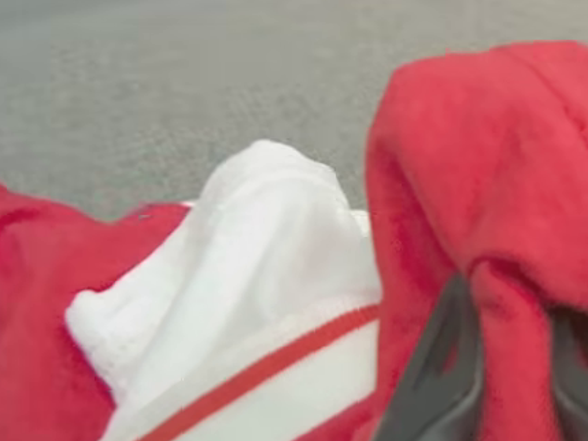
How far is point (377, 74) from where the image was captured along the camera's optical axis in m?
0.309

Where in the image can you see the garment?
(572, 160)

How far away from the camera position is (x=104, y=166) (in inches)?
10.60

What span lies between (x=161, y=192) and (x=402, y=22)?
160 mm

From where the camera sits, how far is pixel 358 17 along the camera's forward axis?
0.348m

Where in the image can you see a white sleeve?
(229, 285)

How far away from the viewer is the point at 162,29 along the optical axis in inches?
13.26

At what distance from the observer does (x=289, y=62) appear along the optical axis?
0.317 m

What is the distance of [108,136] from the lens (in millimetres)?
281

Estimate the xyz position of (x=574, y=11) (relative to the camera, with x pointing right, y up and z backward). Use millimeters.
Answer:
(157, 121, -359)

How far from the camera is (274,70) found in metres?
0.311

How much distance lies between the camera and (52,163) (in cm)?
27.1

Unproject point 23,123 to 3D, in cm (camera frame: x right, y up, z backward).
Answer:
(-9.7, 3.6, -28.8)
